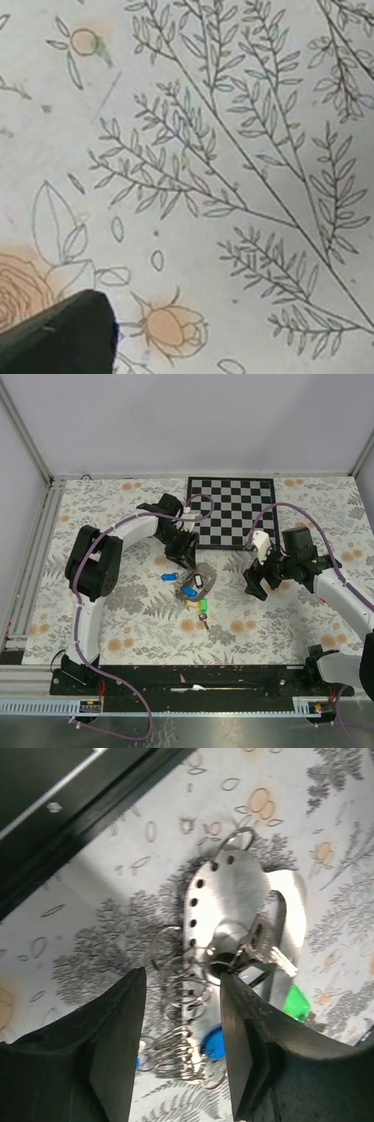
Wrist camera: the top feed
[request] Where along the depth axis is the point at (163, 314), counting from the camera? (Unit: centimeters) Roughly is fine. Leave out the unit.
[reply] 25
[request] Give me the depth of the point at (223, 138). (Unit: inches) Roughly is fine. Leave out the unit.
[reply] 10
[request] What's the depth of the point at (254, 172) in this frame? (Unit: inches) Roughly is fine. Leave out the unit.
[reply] 9
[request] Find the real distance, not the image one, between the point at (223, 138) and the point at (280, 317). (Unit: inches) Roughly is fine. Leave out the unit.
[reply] 2
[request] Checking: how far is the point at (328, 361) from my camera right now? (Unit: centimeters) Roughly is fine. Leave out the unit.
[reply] 24
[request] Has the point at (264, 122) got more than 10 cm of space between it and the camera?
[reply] Yes
